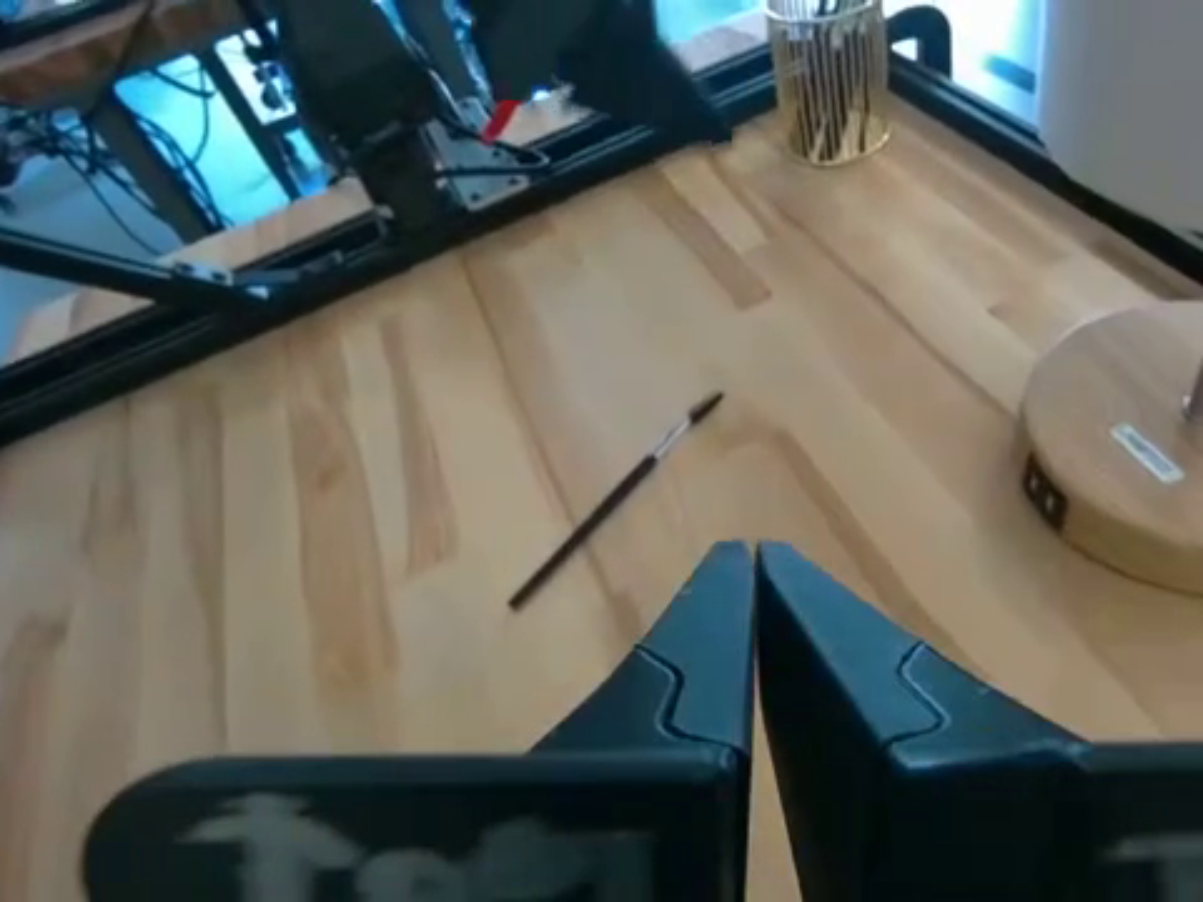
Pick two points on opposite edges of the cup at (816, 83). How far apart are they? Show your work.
Real size: about 7.5 cm
Opposite edges: (775, 83), (885, 83)
Size in the image = 885 - 775 = 110 px
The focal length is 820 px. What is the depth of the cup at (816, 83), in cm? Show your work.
Distance from the camera = focal length * real size / size in the image = 820 * 7.5 / 110 = 55.9 cm
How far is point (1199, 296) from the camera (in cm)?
42.1
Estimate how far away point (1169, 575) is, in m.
0.317
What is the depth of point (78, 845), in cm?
35.7
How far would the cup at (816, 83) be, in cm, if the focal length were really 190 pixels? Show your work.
Distance from the camera = focal length * real size / size in the image = 190 * 7.5 / 110 = 13.0 cm
